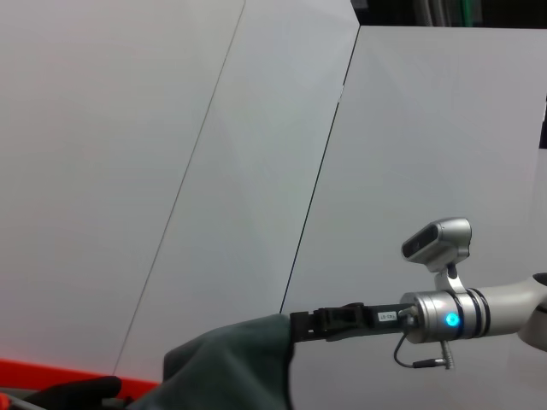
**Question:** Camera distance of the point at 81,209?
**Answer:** 54.9 cm

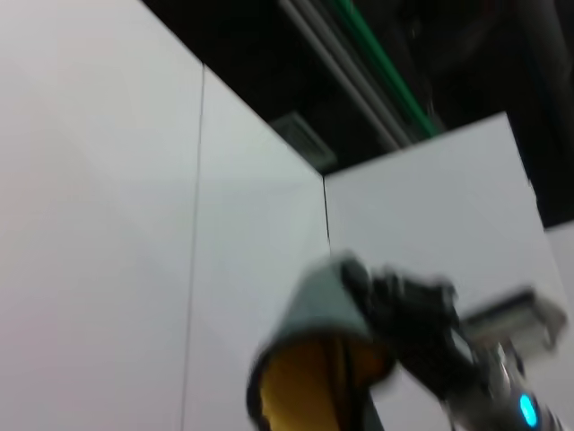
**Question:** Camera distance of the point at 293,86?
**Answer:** 276.6 cm

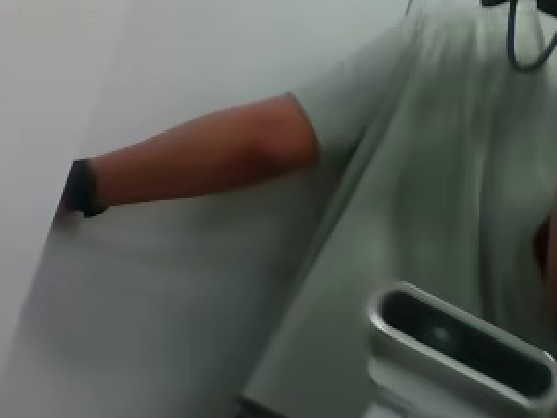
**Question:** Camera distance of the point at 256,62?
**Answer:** 124.9 cm

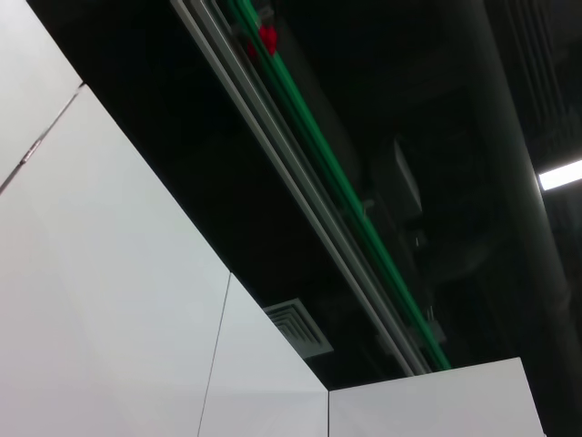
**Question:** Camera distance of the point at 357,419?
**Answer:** 110.1 cm

